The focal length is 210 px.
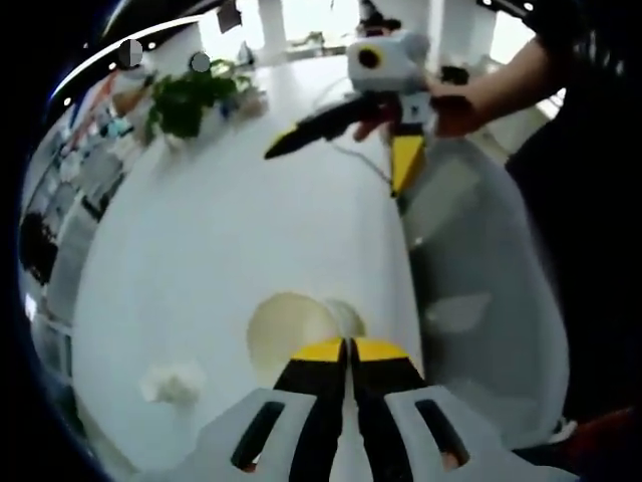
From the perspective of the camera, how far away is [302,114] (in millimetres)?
583

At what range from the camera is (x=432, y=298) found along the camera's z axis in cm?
29.1

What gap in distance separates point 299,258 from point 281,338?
0.702ft

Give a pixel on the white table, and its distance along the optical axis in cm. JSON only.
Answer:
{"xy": [220, 231], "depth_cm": 36.4}

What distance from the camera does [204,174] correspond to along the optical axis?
46.9cm

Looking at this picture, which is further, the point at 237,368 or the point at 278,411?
the point at 237,368

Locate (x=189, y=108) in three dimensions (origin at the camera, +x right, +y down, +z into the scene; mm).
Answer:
(-473, -424, 420)

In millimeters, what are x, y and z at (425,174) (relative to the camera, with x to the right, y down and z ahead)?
(149, -132, 351)

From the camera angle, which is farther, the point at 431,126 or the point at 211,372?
the point at 211,372

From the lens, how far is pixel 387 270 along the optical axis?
1.011 feet

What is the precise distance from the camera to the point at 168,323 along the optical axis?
0.27 metres

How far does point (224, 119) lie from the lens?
595mm

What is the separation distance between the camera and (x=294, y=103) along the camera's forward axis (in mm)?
648

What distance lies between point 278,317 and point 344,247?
0.22m

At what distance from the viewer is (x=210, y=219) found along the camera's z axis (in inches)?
15.03

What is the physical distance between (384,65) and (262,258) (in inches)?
12.36

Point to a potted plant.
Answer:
(186, 100)

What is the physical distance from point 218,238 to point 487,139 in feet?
9.55

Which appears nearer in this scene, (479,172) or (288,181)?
(479,172)
